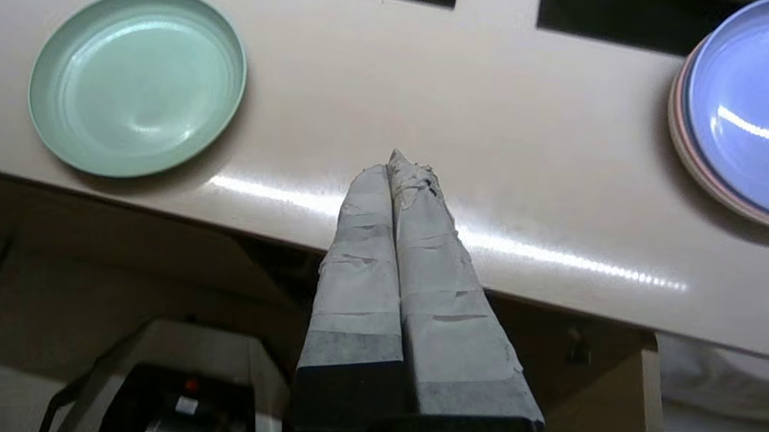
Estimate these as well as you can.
the dish at pixel column 137, row 81 width estimate (millimetres) = 192
the dish at pixel column 137, row 81 depth (from camera) (millimetres) = 438
